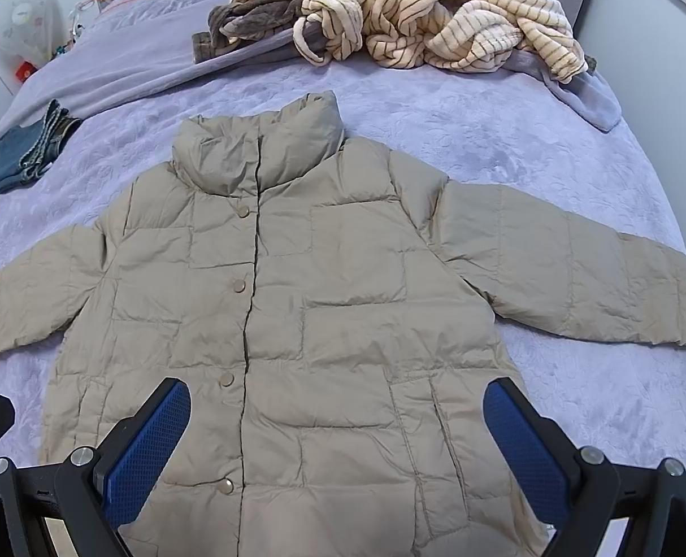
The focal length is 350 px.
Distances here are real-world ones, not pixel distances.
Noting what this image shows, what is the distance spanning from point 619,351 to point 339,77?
0.61 meters

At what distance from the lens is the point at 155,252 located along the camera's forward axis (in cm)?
39.1

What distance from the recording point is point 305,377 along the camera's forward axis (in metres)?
0.30

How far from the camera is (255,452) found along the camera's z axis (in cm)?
27.4

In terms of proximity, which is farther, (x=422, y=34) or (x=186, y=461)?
(x=422, y=34)

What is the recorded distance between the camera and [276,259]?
0.38 metres

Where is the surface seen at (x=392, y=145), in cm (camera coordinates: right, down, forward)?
(6.8, -18.2, 44.9)

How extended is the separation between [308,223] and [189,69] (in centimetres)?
45.9

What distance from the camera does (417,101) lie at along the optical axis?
0.49 m

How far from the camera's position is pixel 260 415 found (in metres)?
0.29

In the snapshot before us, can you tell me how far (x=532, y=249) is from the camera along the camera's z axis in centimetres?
34.6

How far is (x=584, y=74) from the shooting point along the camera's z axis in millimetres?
472

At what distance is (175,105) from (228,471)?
613 millimetres

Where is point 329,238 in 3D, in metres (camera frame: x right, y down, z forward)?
(-0.014, -0.043, 0.378)

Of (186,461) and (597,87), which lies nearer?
(186,461)

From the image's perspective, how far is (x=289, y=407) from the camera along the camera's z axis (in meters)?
0.29

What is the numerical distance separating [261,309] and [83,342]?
0.803ft

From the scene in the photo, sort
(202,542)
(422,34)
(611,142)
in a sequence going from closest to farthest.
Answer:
(202,542) < (611,142) < (422,34)

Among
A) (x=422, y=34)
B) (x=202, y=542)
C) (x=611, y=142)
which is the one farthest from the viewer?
(x=422, y=34)

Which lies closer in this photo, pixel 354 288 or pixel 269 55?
pixel 354 288

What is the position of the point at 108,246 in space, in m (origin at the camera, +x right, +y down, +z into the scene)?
(-0.321, -0.046, 0.397)

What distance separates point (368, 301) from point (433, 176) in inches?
7.05

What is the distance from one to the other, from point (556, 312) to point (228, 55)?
0.66m
